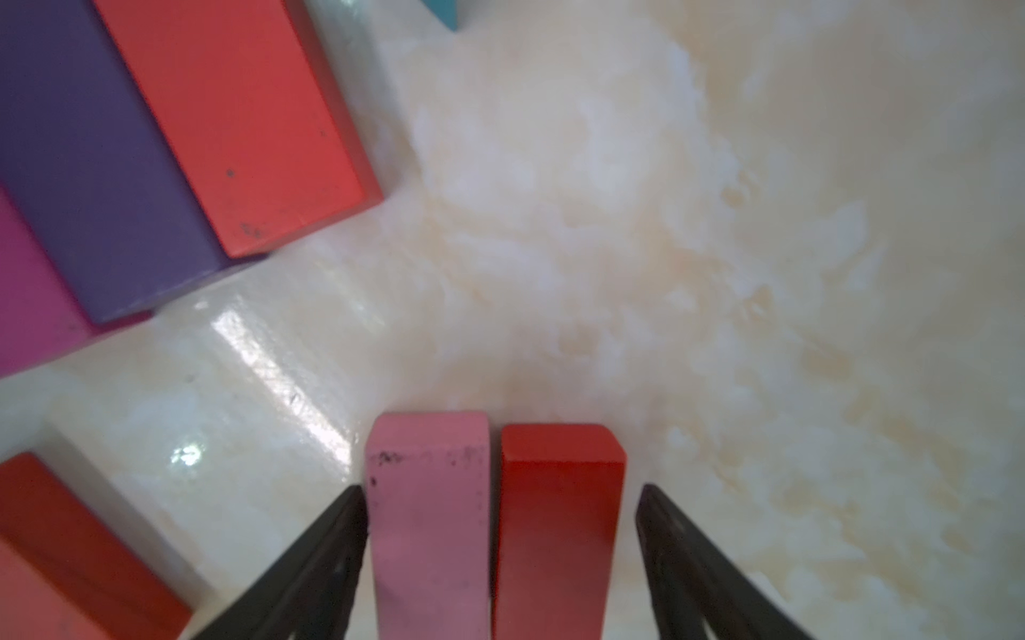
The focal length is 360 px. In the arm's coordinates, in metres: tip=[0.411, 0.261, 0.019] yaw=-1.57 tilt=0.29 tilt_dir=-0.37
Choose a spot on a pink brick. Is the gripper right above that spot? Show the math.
Pink brick: pixel (430, 527)
Going straight down, the gripper lands at: (503, 511)
Error right in the picture ≈ -0.018 m
Error up in the picture ≈ 0.004 m
Picture right, in the arm's axes = (cos(yaw), sin(yaw)) = (cos(-1.57), sin(-1.57)) = (0.001, -1.000)
Picture up, in the arm's axes = (-sin(yaw), cos(yaw)) = (1.000, 0.001)
Move = error right × picture right + error up × picture up = -0.018 × (0.001, -1.000) + 0.004 × (1.000, 0.001) = (0.004, 0.018) m
Goal = tip + move = (0.411, 0.261) + (0.004, 0.018) = (0.415, 0.279) m
Distance to move = √(0.004² + 0.018²) = 0.018 m
Lined up (within 0.02 m)? 0.018 < 0.02, so yes
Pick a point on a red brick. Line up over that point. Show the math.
Red brick: pixel (560, 527)
Going straight down, the gripper lands at: (503, 511)
Error right in the picture ≈ 0.013 m
Error up in the picture ≈ 0.002 m
Picture right, in the arm's axes = (cos(yaw), sin(yaw)) = (cos(-1.57), sin(-1.57)) = (0.001, -1.000)
Picture up, in the arm's axes = (-sin(yaw), cos(yaw)) = (1.000, 0.001)
Move = error right × picture right + error up × picture up = 0.013 × (0.001, -1.000) + 0.002 × (1.000, 0.001) = (0.002, -0.013) m
Goal = tip + move = (0.411, 0.261) + (0.002, -0.013) = (0.413, 0.248) m
Distance to move = √(0.002² + (-0.013)²) = 0.013 m
Lined up before moving (within 0.02 m)? 0.013 < 0.02, so yes
